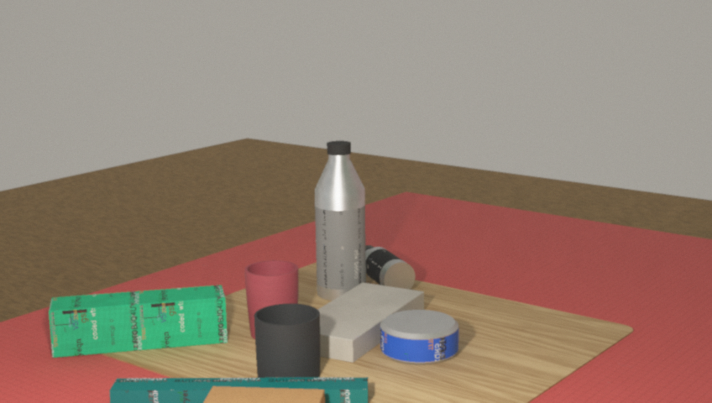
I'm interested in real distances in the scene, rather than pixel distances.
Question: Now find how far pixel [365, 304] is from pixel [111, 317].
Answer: 289 millimetres.

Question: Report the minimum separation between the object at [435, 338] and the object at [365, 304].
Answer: 7 millimetres.

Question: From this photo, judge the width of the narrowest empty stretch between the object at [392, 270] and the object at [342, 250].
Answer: 13 millimetres.

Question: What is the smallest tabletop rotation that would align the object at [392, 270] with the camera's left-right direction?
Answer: 69 degrees.

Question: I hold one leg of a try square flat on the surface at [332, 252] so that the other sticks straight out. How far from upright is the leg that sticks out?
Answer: 90 degrees.

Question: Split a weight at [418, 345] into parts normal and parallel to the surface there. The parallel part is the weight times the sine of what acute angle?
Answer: 90 degrees.

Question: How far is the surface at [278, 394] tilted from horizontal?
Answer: 0 degrees.

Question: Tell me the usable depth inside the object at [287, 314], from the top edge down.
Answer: 63 millimetres.

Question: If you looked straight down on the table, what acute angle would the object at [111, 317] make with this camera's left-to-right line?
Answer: 11 degrees.

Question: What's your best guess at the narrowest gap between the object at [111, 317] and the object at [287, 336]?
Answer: 87 millimetres.

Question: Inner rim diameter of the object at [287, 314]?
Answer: 62 millimetres.

